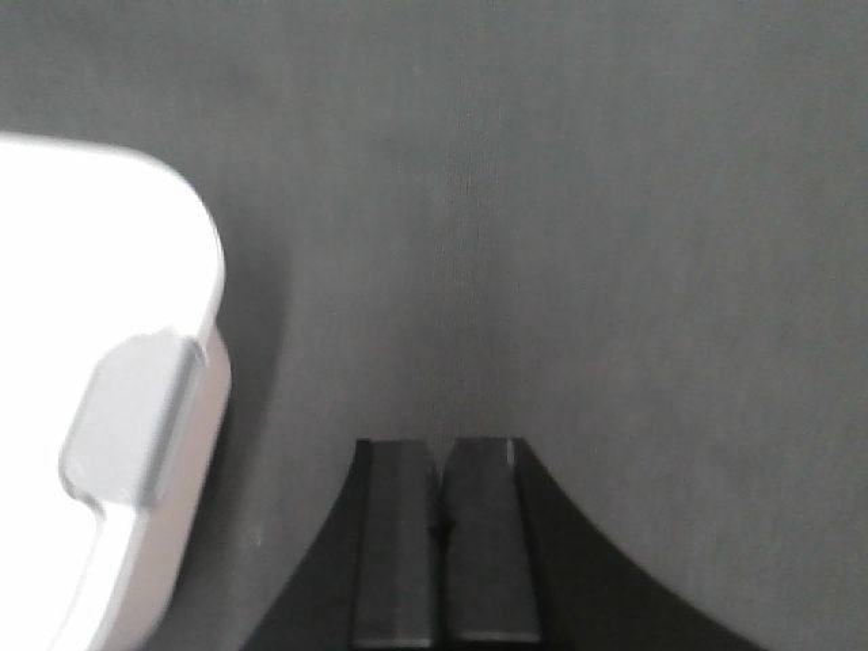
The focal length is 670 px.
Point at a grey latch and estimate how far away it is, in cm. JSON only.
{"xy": [115, 455], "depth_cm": 23.2}
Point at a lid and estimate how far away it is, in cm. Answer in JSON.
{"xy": [113, 257], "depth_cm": 27.6}
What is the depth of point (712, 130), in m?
0.518
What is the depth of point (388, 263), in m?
0.454
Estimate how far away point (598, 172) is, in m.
0.497
